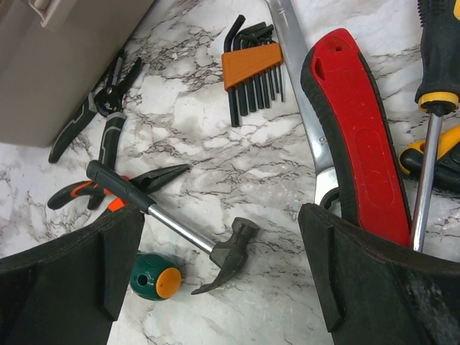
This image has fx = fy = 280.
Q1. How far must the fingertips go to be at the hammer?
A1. The fingertips are 5.3 centimetres from the hammer.

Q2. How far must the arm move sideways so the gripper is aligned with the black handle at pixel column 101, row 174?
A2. It's 10.9 centimetres to the left.

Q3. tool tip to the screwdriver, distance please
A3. My estimate: 12.4 centimetres.

